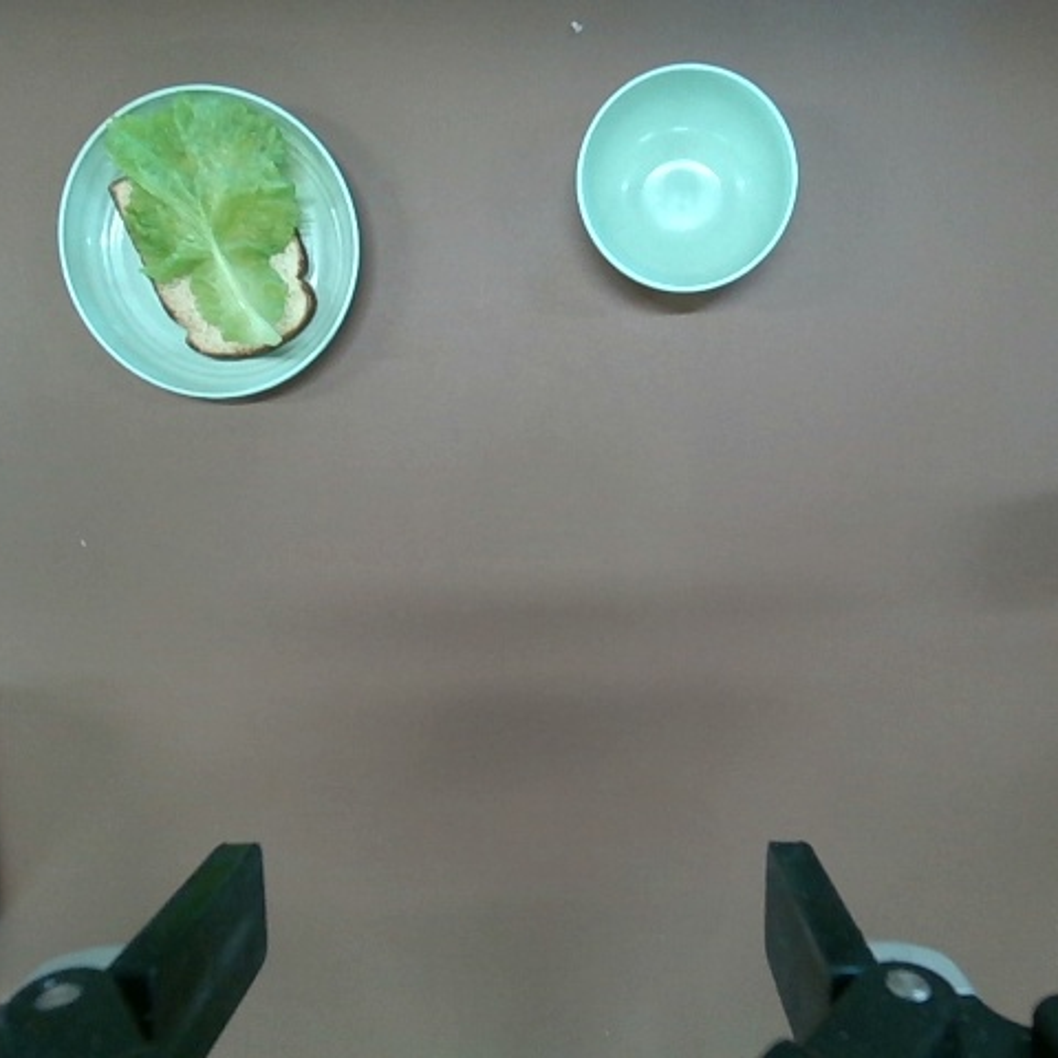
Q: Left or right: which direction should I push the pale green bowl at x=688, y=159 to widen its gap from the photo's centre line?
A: right
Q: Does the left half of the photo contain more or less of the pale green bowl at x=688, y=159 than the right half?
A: less
